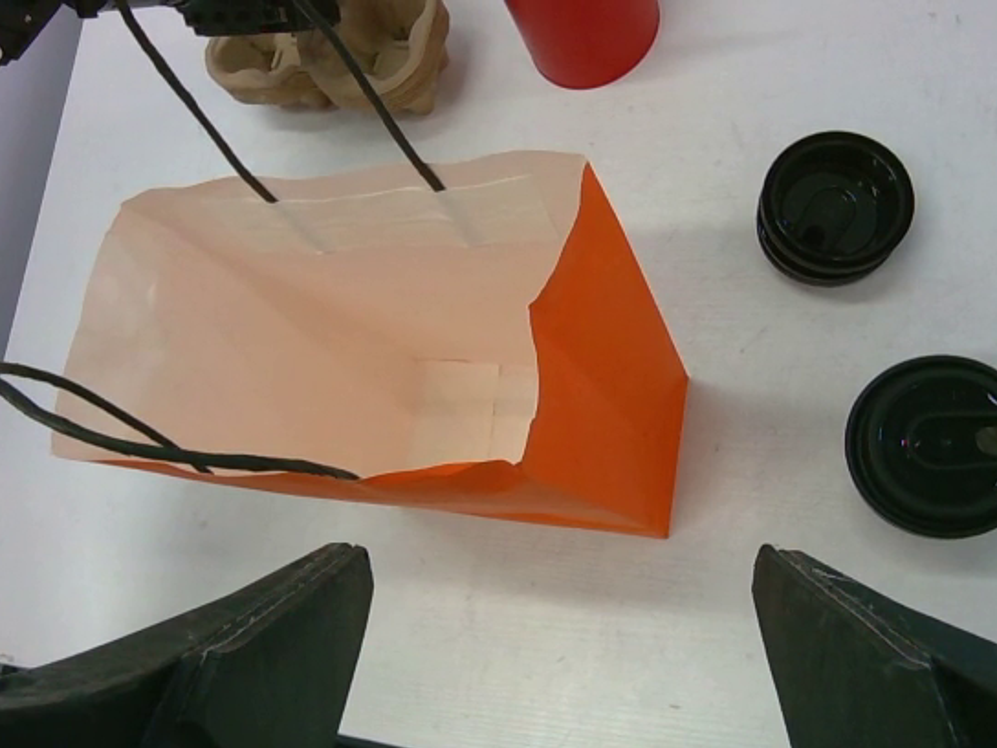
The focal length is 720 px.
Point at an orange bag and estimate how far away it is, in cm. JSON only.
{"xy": [459, 347], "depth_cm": 48.6}
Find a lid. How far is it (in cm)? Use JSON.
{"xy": [946, 444], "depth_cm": 33.3}
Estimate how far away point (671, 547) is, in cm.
46.8
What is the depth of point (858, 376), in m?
0.453
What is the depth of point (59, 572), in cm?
62.7
